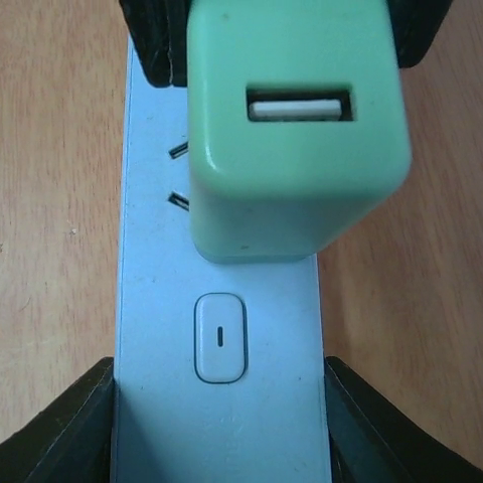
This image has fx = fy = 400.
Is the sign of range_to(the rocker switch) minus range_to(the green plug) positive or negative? positive
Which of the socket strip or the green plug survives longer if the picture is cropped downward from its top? the socket strip
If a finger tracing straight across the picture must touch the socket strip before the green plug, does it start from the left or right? left
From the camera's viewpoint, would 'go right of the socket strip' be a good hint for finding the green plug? yes
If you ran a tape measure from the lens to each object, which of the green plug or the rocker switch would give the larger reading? the rocker switch
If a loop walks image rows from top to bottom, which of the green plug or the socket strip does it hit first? the green plug
